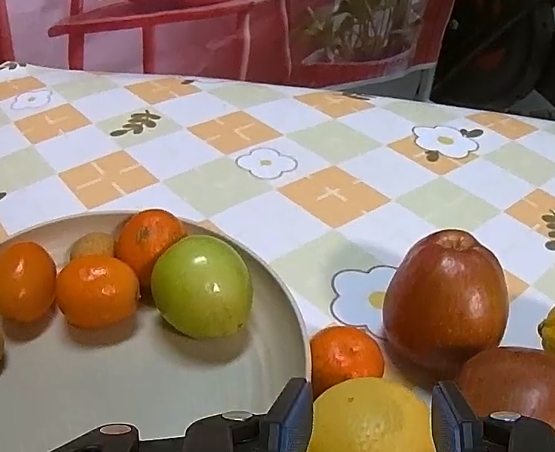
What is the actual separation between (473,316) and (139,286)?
16.0 centimetres

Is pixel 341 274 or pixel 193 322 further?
pixel 341 274

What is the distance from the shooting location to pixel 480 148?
1.447 ft

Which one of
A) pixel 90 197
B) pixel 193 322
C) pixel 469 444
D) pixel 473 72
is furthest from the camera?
pixel 473 72

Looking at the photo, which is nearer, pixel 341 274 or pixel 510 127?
pixel 341 274

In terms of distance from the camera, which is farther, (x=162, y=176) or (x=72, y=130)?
(x=72, y=130)

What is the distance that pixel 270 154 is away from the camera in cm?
41.0

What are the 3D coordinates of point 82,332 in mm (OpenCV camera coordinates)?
(-99, 51, 262)

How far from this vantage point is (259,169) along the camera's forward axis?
39.4cm

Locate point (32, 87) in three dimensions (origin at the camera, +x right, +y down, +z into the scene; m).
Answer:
(-0.245, -0.136, 0.500)

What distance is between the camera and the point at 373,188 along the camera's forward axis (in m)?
0.383

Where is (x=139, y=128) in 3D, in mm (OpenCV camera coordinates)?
(-113, -79, 436)

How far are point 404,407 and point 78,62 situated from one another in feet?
2.595

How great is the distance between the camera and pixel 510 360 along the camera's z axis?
0.648 feet

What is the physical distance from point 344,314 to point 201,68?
2.500 ft

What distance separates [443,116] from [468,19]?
1010mm

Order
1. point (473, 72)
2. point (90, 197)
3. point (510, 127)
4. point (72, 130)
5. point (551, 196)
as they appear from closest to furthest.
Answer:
point (90, 197) → point (551, 196) → point (72, 130) → point (510, 127) → point (473, 72)

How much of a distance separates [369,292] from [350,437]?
0.134 m

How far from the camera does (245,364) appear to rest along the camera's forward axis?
25.2cm

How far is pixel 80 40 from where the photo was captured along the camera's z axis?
2.588 ft

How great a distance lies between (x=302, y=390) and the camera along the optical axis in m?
0.140

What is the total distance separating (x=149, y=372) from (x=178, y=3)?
75.3 centimetres

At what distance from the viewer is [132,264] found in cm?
26.8
